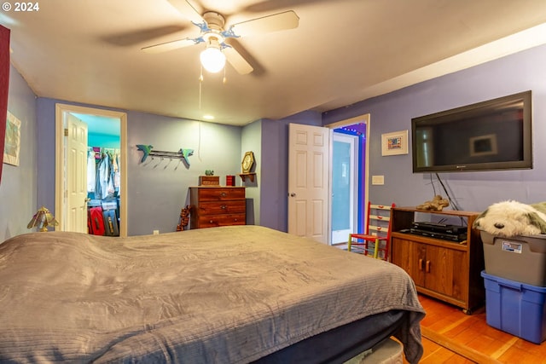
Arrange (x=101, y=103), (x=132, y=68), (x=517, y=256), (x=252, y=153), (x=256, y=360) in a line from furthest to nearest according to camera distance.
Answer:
(x=252, y=153) > (x=101, y=103) > (x=132, y=68) > (x=517, y=256) > (x=256, y=360)

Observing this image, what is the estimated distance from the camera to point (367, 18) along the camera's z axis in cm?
153

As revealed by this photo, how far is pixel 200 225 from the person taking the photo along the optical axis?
3463mm

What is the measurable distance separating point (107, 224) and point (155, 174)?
84.5 inches

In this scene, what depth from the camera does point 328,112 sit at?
4305 millimetres

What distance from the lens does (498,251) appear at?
1915mm

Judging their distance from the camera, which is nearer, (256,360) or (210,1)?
(256,360)

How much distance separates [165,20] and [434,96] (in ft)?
9.45

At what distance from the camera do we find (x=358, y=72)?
2273 millimetres

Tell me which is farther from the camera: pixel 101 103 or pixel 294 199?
pixel 294 199

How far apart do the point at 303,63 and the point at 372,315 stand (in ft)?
6.25

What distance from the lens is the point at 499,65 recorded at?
2387 mm

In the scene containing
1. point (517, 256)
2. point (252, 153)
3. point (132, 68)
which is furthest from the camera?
point (252, 153)

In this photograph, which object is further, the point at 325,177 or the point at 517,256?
the point at 325,177

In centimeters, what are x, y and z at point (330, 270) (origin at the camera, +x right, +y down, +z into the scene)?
(28, 43, 119)

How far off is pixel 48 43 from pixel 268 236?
2.16 m

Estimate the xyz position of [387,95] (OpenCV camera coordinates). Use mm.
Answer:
(1570, -1179, 3375)

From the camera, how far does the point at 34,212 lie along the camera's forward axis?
278cm

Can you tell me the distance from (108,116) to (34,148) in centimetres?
88

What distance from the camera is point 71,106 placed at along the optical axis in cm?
307

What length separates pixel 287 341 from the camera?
2.80 ft

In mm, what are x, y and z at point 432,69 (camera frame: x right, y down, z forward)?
(1714, -1213, 2658)

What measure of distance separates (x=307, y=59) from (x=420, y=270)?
2.28 meters
